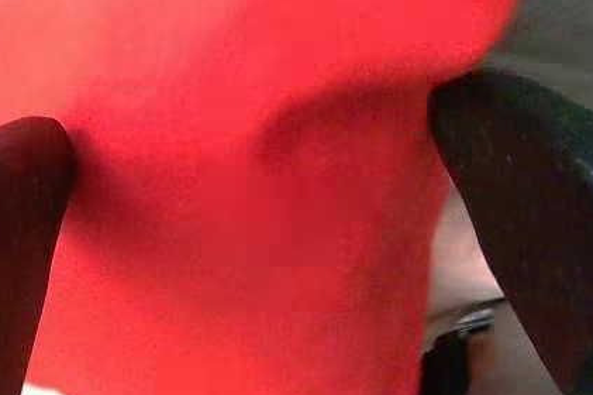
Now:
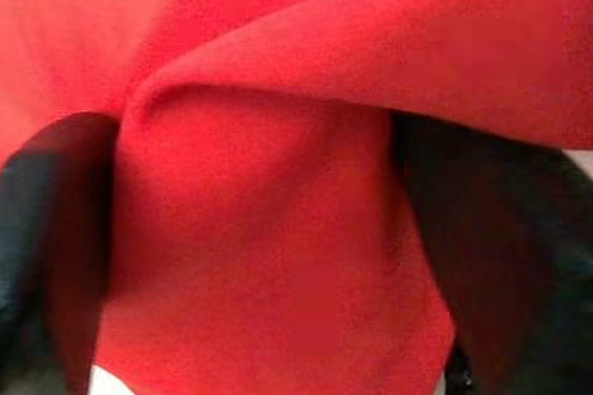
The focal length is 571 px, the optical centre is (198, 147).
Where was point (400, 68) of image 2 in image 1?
[260, 177]
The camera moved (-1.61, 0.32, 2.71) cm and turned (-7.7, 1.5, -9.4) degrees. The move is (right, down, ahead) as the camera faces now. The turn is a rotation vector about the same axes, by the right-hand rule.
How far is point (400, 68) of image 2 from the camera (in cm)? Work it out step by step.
In image 1: (260, 177)
Lens distortion: small
With the camera's turn undone = (260, 177) rotated by (7.7, -1.5, 9.4) degrees = (246, 109)
Shift in x = 246 − 400 = -154 px
Pixels from centre = 246 − 198 = 48 px
Depth = (focal length × move right − pixels from centre × move ahead) ÷ shift = (571 × (-1.61) − 48 × 2.71) ÷ (-154) = (-919.31 − 130.08) ÷ (-154) = -1049.39 ÷ (-154) = 6.8 cm
